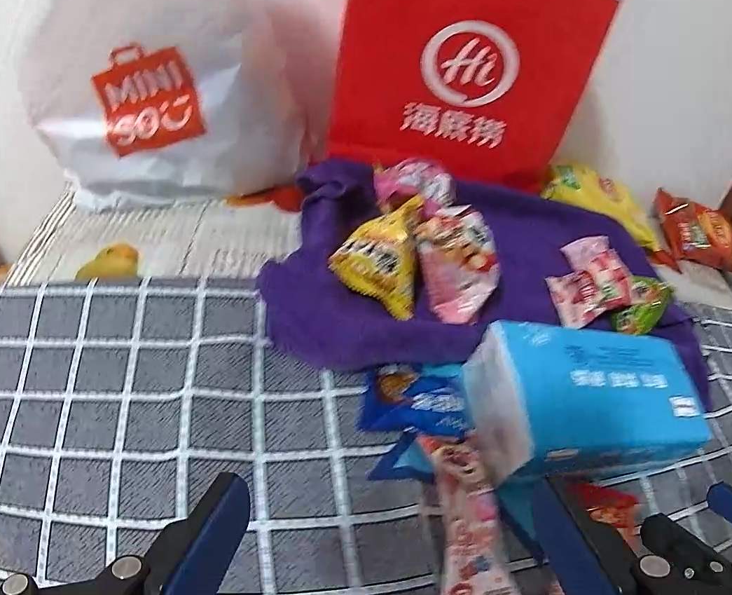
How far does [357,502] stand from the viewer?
0.678 feet

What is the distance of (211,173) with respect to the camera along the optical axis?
35.8 centimetres

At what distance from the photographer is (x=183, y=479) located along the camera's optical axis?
0.197 m

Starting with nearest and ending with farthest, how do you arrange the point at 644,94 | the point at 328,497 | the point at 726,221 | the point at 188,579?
the point at 188,579, the point at 328,497, the point at 644,94, the point at 726,221

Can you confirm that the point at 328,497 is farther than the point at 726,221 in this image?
No

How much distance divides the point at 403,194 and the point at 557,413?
188 mm

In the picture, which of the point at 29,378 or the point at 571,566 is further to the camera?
the point at 29,378

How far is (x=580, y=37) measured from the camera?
0.304 metres

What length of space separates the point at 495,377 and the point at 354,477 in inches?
3.82

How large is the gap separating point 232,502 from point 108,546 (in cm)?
14.4

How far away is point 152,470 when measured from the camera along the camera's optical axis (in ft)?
0.652

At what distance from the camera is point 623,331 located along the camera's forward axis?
1.050 ft

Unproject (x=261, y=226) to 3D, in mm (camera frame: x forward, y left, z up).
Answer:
(365, 90, 63)

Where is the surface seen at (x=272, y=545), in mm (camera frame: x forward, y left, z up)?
(183, 48, -120)

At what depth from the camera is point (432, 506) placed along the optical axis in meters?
0.210

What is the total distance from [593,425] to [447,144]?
29.6cm

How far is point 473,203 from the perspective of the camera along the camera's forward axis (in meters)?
0.421

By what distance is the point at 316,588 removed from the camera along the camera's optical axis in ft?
0.558

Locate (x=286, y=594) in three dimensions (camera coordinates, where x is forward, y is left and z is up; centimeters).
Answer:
(16.5, 4.0, -13.7)

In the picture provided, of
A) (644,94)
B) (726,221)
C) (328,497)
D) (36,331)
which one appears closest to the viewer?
(328,497)

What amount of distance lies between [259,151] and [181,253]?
0.115 metres

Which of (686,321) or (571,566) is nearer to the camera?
(571,566)

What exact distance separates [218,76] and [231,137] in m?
0.059
